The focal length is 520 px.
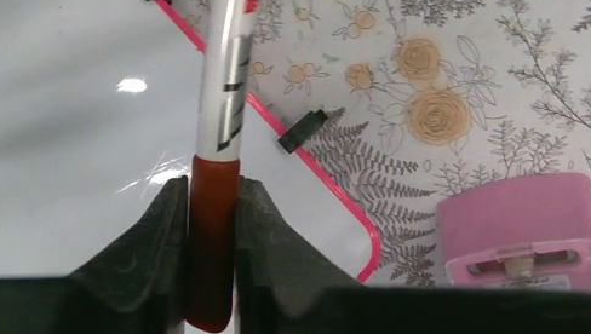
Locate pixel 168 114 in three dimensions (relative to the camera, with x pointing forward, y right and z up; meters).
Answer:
(0.347, -0.087, 0.036)

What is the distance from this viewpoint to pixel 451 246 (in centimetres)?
33.6

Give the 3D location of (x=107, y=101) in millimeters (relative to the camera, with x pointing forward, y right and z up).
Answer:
(334, -126, 44)

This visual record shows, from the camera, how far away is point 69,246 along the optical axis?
1.031ft

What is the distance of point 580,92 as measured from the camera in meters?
0.328

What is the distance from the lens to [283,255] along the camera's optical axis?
0.292 ft

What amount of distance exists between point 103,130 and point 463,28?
0.779 ft

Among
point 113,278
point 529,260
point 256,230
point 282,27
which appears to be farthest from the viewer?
point 282,27

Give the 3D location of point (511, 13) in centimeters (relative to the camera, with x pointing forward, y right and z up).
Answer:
(32.0, 12.7, 9.1)

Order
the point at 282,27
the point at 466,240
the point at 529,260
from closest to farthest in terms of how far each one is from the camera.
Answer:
the point at 529,260, the point at 466,240, the point at 282,27

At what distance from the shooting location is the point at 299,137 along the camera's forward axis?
1.166ft

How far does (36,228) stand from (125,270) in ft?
0.879

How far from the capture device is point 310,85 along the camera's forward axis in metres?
0.375

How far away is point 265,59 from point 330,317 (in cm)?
35.1

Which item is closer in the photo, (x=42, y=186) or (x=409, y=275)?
(x=42, y=186)

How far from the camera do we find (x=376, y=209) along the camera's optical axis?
15.82 inches

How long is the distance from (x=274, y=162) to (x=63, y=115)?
14.6 cm

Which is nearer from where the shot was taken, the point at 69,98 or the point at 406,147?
the point at 69,98

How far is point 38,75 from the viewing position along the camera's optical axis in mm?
320

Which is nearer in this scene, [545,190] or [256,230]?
[256,230]

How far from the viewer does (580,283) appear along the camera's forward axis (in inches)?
11.50

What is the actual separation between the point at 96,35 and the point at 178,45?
0.057 m

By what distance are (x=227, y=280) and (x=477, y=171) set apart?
28.4cm
